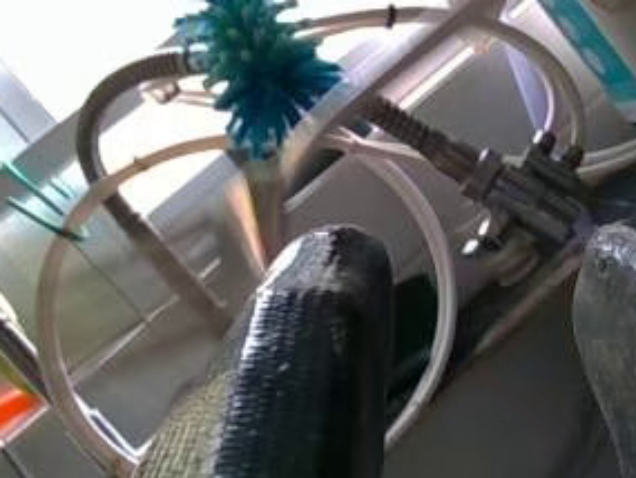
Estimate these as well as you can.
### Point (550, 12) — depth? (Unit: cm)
51.0 cm

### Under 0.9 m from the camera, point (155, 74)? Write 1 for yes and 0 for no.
1

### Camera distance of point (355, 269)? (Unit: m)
0.089 m

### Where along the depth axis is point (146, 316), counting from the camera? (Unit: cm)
58.1 cm

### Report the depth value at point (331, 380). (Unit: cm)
7.1 cm

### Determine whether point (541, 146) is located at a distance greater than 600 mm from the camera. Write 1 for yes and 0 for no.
0

